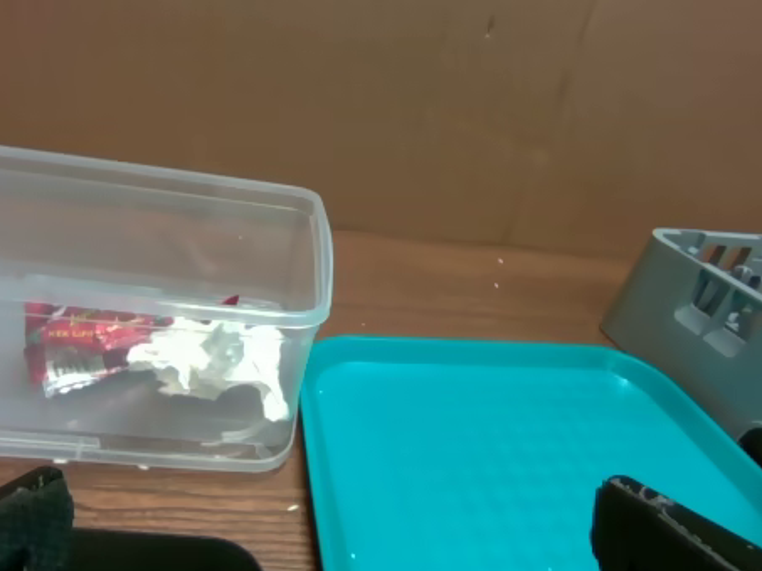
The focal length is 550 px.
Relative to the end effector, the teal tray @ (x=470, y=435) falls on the right.
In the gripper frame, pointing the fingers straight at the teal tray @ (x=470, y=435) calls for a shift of 9 cm right and 16 cm down.
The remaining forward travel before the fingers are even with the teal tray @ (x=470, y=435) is 22 cm.
